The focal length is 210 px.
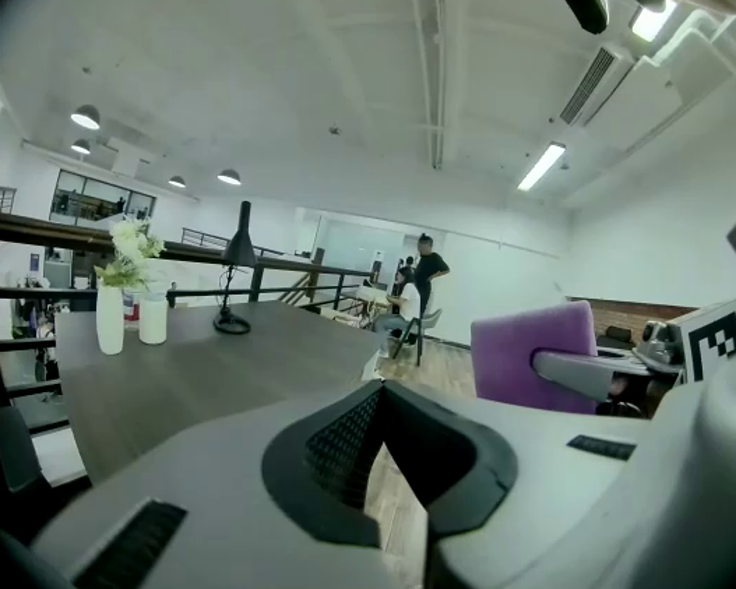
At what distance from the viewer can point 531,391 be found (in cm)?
16.9

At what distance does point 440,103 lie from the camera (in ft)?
6.13

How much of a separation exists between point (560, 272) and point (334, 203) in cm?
492.1

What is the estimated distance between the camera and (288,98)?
247.2 cm

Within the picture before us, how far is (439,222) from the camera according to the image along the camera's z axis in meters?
3.67

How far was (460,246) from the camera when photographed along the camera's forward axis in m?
3.67

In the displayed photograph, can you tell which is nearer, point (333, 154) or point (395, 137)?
point (395, 137)

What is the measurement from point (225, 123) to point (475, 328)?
5373mm

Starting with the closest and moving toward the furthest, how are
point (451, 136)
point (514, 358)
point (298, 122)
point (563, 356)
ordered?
point (563, 356) < point (514, 358) < point (451, 136) < point (298, 122)

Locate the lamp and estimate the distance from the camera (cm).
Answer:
(239, 249), 71.5 cm

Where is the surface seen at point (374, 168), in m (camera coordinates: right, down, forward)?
(0.112, -2.594, 3.840)

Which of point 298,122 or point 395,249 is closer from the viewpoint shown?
point 298,122

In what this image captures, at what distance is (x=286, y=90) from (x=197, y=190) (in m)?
4.76

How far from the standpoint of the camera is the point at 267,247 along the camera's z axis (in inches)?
202.53

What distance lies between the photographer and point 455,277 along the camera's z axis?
12.320 feet

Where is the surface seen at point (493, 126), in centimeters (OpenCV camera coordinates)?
(173.3, -232.7, 206.5)

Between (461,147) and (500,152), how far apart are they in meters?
0.67

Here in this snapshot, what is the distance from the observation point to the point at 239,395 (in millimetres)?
455
